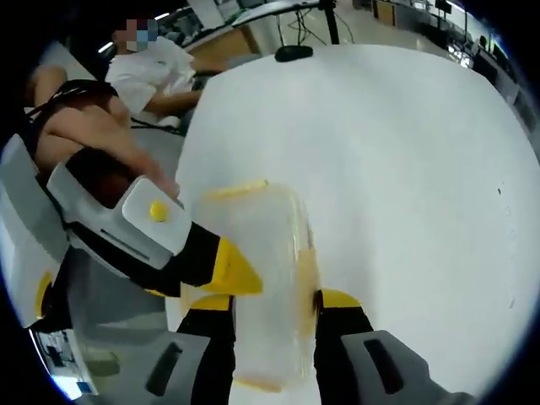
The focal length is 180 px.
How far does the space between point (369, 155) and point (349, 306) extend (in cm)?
19.4

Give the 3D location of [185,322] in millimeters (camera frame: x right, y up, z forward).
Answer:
(-40, -53, 63)

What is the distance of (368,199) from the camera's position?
0.611ft

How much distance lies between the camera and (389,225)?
16.9 cm

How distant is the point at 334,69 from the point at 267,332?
0.472m

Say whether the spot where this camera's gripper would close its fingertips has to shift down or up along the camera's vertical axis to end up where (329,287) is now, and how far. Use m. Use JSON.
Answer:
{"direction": "down", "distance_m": 0.028}

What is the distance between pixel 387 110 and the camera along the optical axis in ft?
0.702

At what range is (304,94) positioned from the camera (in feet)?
0.896

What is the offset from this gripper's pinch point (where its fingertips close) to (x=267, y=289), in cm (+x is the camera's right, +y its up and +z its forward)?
(-1.6, -3.7, 6.1)

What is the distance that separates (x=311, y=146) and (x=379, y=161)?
94 millimetres

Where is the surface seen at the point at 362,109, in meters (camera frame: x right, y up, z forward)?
(0.143, 0.157, 0.228)

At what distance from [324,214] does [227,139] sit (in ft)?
0.675

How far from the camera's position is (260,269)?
0.199m

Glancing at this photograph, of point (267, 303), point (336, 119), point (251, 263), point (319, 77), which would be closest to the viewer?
point (267, 303)

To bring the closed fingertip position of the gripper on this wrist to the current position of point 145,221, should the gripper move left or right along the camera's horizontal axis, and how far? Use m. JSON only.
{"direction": "left", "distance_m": 0.060}

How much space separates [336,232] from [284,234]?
5.8cm

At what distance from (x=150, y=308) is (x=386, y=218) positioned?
0.381m

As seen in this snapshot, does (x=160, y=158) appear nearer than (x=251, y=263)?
No

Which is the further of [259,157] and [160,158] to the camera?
[160,158]

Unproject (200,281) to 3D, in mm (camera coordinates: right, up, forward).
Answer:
(-36, -37, 79)

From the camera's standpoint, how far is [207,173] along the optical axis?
27.5 centimetres

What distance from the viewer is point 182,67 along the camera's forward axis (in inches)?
21.37

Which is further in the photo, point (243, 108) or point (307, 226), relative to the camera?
point (243, 108)

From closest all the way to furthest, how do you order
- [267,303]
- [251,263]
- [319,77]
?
[267,303] < [251,263] < [319,77]

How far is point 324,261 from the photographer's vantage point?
0.592 feet

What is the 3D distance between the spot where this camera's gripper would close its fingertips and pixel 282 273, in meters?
0.065

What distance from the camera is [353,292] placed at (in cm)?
16.0
